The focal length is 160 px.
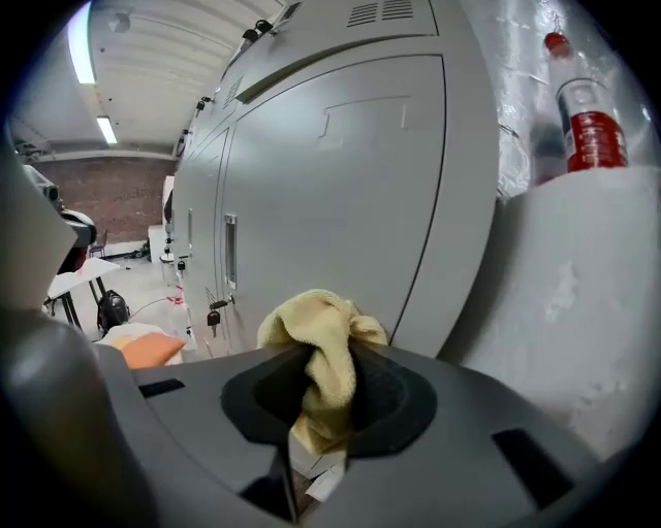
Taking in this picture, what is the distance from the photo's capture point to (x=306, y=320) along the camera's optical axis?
0.100m

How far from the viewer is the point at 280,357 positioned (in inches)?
2.72

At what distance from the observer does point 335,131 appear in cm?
9.3

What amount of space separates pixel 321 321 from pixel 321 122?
14.8 centimetres

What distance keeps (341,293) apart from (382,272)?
34mm

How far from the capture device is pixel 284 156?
121mm

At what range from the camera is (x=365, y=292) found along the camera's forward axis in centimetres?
10.0

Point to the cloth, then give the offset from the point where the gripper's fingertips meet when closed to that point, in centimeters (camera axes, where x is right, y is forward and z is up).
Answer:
(322, 335), offset (0.1, -1.6, 0.8)

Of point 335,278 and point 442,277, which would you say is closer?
point 442,277

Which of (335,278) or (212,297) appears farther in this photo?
(212,297)

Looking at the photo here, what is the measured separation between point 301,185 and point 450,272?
119mm

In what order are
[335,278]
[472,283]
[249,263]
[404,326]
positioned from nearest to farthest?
[472,283] < [404,326] < [335,278] < [249,263]

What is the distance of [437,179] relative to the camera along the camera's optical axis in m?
0.068

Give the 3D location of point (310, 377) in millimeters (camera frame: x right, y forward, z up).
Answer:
(-14, 87, -75)

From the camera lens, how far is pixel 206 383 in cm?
3.6

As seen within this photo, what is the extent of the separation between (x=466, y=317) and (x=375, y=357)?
0.200 feet

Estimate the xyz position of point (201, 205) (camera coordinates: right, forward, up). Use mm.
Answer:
(-272, 260, 119)

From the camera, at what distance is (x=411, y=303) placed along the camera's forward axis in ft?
0.280
